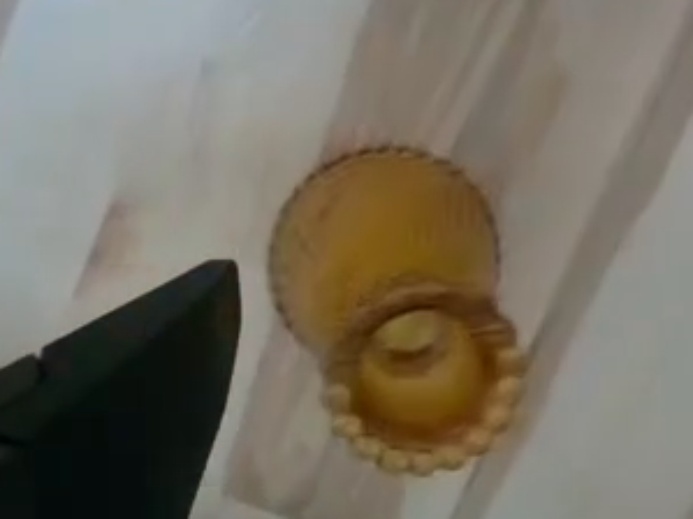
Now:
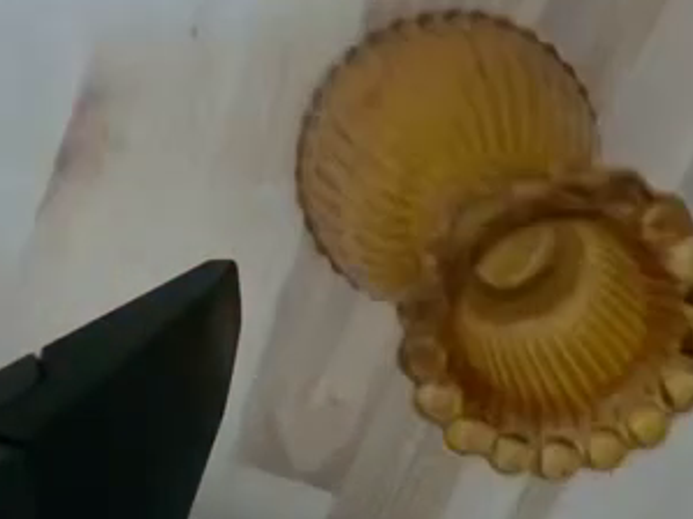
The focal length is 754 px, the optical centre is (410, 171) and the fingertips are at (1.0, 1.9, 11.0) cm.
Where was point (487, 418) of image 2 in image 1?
[379, 436]
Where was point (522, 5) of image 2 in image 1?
[437, 141]
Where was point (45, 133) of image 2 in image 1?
[79, 237]
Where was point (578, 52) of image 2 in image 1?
[480, 173]
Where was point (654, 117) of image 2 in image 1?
[540, 221]
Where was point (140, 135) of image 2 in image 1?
[151, 237]
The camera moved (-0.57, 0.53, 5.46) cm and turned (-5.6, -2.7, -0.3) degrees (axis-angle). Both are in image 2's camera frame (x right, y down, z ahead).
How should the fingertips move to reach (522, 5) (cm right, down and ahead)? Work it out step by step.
Match in image 1: (437, 141)
Lens distortion: small
Corrected for the turn = (437, 141) rotated by (5.6, 2.7, 0.3) degrees = (473, 67)
Disparity in y = 67 - 5 = 62 px
Pixels from centre = 67 - 171 = -104 px
Depth = (focal length * move down - pixels from centre * move ahead) / disparity = (754 * 0.53 - (-104) * 5.46) / 62 = (399.62 - (-567.84)) / 62 = 967.46 / 62 = 15.6 cm
Right of the camera = (x - centre x) * depth / focal length = (522 - 410) * 15.6 / 754 = 2.3 cm
Down from the camera = (y - centre y) * depth / focal length = (5 - 171) * 15.6 / 754 = -3.4 cm
Offset = (right, down, depth) - fingertips = (2.3, -3.4, 15.6) - (1.0, 1.9, 11.0) = (1.3, -5.3, 4.6) cm
Between the fingers? no
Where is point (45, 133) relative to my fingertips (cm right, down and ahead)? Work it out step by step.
Match in image 1: (79, 237)
Lens distortion: small
Corrected for the turn = (79, 237) rotated by (5.6, 2.7, 0.3) degrees = (122, 161)
Disparity in x = 122 - 45 = 77 px
Pixels from centre = 122 - 410 = -288 px
Depth = (focal length * move right - pixels from centre * move ahead) / disparity = (754 * (-0.57) - (-288) * 5.46) / 77 = (-429.78 - (-1572.48)) / 77 = 1142.7 / 77 = 14.8 cm
Right of the camera = (x - centre x) * depth / focal length = (45 - 410) * 14.8 / 754 = -7.2 cm
Down from the camera = (y - centre y) * depth / focal length = (133 - 171) * 14.8 / 754 = -0.7 cm
Offset = (right, down, depth) - fingertips = (-7.2, -0.7, 14.8) - (1.0, 1.9, 11.0) = (-8.2, -2.6, 3.8) cm
Between the fingers? no
